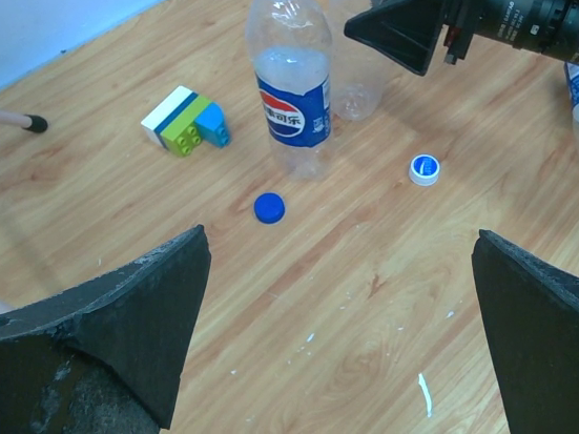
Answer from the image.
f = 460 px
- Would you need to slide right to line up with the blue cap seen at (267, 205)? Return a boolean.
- false
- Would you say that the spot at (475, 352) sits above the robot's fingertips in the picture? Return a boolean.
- False.
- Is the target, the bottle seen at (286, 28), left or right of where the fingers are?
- The answer is left.
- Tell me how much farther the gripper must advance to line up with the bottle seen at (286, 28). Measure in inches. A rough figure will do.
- Around 8 inches to go.
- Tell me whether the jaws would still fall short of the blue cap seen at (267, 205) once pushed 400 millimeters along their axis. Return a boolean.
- false
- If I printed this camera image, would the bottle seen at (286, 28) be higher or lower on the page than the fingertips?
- The bottle seen at (286, 28) is higher in the camera image.
